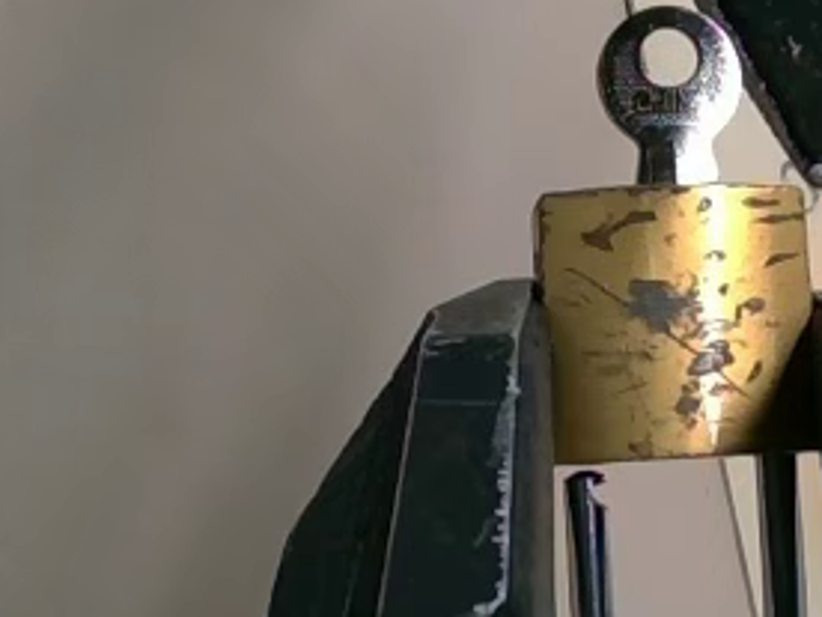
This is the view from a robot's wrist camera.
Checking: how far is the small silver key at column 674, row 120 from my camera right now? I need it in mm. 108
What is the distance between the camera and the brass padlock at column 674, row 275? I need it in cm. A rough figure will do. 10
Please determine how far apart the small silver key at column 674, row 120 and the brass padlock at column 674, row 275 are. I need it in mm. 15
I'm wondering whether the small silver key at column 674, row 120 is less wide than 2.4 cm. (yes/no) yes
